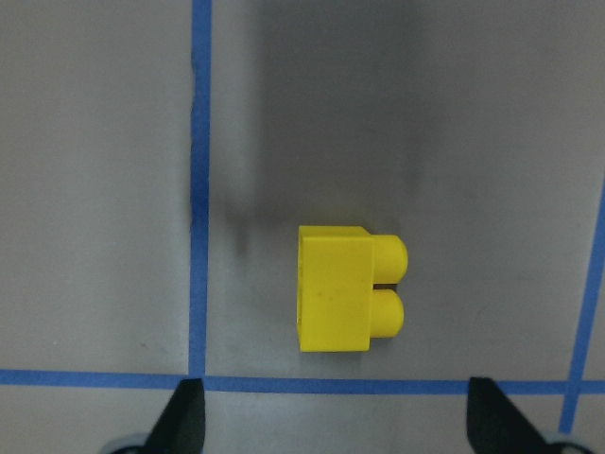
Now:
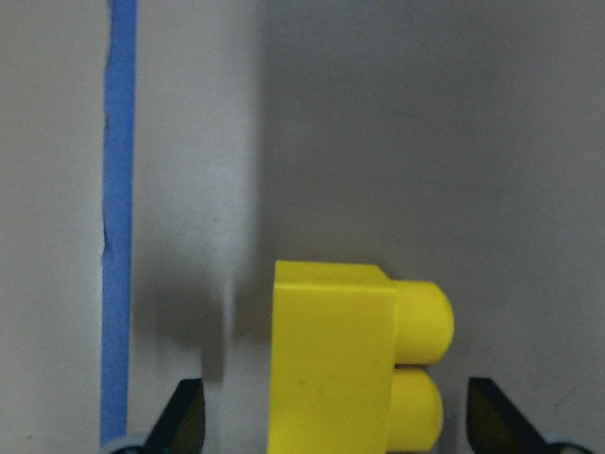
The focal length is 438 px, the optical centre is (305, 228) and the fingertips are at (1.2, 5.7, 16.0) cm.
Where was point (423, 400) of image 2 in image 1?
[392, 305]
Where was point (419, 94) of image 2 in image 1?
[382, 119]
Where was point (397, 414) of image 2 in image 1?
[376, 314]
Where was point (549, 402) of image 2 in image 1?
[474, 310]
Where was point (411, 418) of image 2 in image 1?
[385, 316]
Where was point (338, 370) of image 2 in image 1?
[341, 287]
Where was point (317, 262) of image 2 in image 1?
[324, 224]
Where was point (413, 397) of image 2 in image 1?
[386, 303]
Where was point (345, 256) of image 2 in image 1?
[341, 220]
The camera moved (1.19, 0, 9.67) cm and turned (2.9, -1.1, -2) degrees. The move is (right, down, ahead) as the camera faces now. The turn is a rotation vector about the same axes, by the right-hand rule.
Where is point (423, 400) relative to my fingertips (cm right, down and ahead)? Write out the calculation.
In image 1: (392, 305)
Lens distortion: small
Corrected for the turn = (392, 305) rotated by (-2.9, 1.1, 2) degrees = (399, 332)
Disparity in y = 332 - 400 = -68 px
Pixels from centre = 332 - 228 = 104 px
Depth = (focal length * move down - pixels from centre * move ahead) / disparity = (438 * 0 - 104 * 9.67) / (-68) = (0 - 1005.68) / (-68) = -1005.68 / (-68) = 14.8 cm
Right of the camera = (x - centre x) * depth / focal length = (423 - 305) * 14.8 / 438 = 4.0 cm
Down from the camera = (y - centre y) * depth / focal length = (400 - 228) * 14.8 / 438 = 5.8 cm
Offset = (right, down, depth) - fingertips = (4.0, 5.8, 14.8) - (1.2, 5.7, 16.0) = (2.8, 0.1, -1.2) cm
Between the fingers? maybe
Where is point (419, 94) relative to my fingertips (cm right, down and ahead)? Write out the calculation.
In image 1: (382, 119)
Lens distortion: small
Corrected for the turn = (382, 119) rotated by (-2.9, 1.1, 2) degrees = (393, 145)
Disparity in y = 145 - 94 = 51 px
Pixels from centre = 145 - 228 = -83 px
Depth = (focal length * move down - pixels from centre * move ahead) / disparity = (438 * 0 - (-83) * 9.67) / 51 = (0 - (-802.61)) / 51 = 802.61 / 51 = 15.7 cm
Right of the camera = (x - centre x) * depth / focal length = (419 - 305) * 15.7 / 438 = 4.1 cm
Down from the camera = (y - centre y) * depth / focal length = (94 - 228) * 15.7 / 438 = -4.8 cm
Offset = (right, down, depth) - fingertips = (4.1, -4.8, 15.7) - (1.2, 5.7, 16.0) = (2.9, -10.5, -0.3) cm
Between the fingers? no
